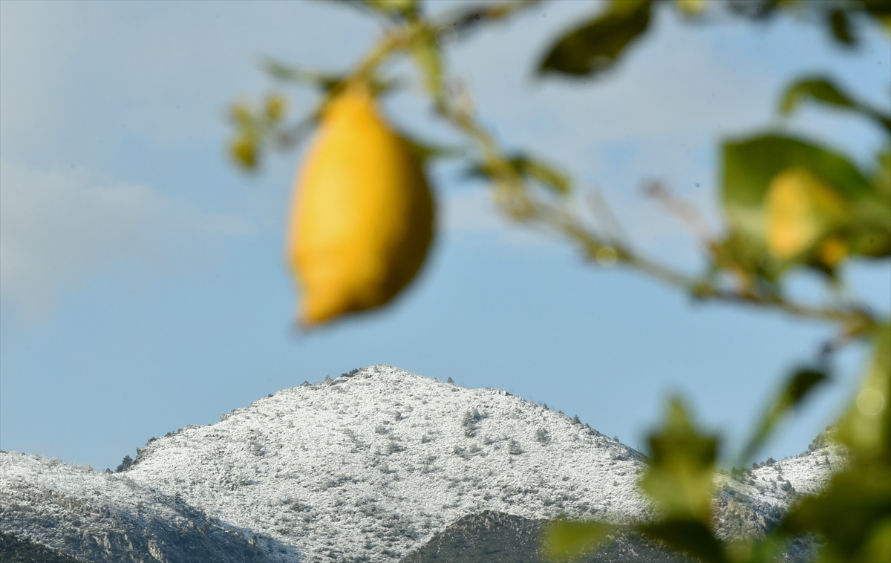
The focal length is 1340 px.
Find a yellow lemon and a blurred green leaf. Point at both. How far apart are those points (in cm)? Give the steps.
Yellow lemon: at (356, 213), depth ≈ 54.7 cm
Blurred green leaf: at (792, 202), depth ≈ 55.2 cm
Difference in the image plane ≈ 18.0 cm
Depth difference = 55.2 − 54.7 = 0.5 cm
Straight-line distance = √(difference in the image plane² + depth difference²) = √(18.0² + 0.5²) = 18.0 cm
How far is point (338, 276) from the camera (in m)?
0.552
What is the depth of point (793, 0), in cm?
64.2
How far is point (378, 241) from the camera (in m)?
0.547
